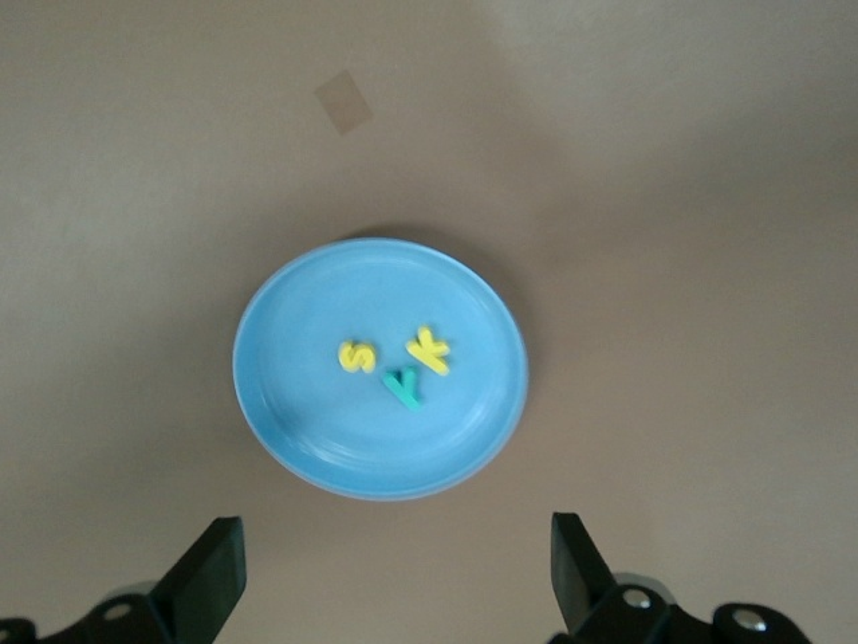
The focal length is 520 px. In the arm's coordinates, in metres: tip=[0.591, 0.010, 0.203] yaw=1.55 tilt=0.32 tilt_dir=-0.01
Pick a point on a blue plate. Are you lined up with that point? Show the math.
Blue plate: at (329, 421)
Spot straight below the gripper: (415, 301)
Gap right in the picture ≈ -0.066 m
Gap up in the picture ≈ -0.092 m
Picture right, in the arm's axes = (cos(yaw), sin(yaw)) = (cos(1.55), sin(1.55)) = (0.021, 1.000)
Picture up, in the arm's axes = (-sin(yaw), cos(yaw)) = (-1.000, 0.021)
Move = gap right × picture right + gap up × picture up = -0.066 × (0.021, 1.000) + (-0.092) × (-1.000, 0.021) = (0.091, -0.068) m
Target = tip + move = (0.591, 0.010) + (0.091, -0.068) = (0.682, -0.058) m
Distance to move = √(0.091² + (-0.068)²) = 0.114 m
Lined up (within 0.02 m)? 0.114 ≥ 0.02, so no
